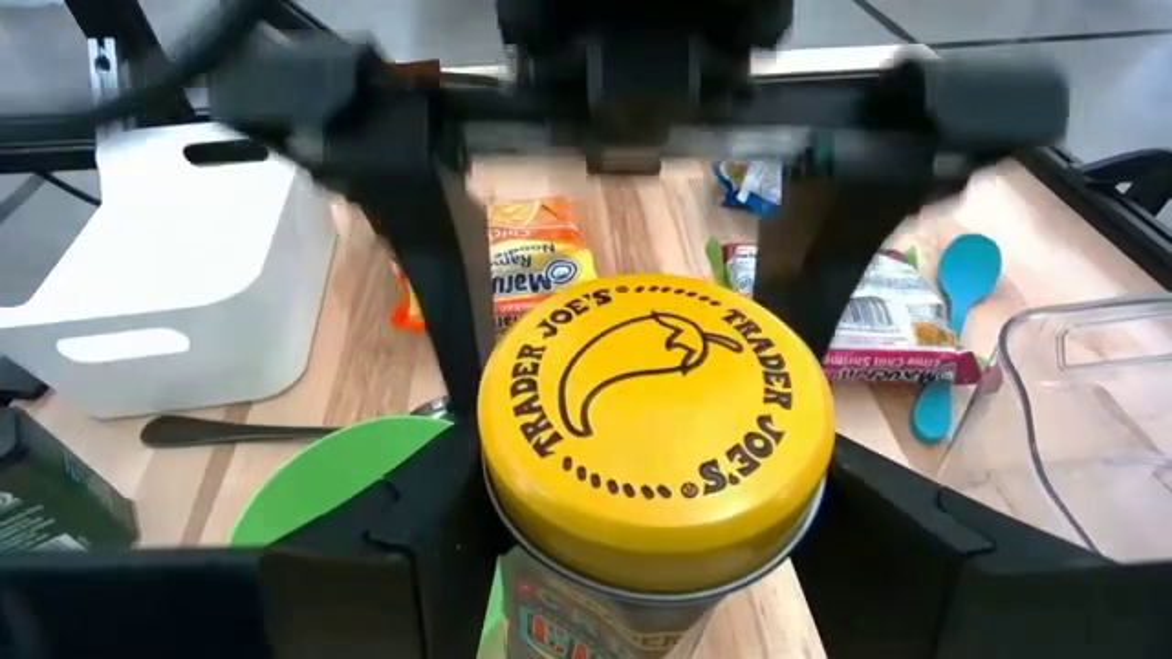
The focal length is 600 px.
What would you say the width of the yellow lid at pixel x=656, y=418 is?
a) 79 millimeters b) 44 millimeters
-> b
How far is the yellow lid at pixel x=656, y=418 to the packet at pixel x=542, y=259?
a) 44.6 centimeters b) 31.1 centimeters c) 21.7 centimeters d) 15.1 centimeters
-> b
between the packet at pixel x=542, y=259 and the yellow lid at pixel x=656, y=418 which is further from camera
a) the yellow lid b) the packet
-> b
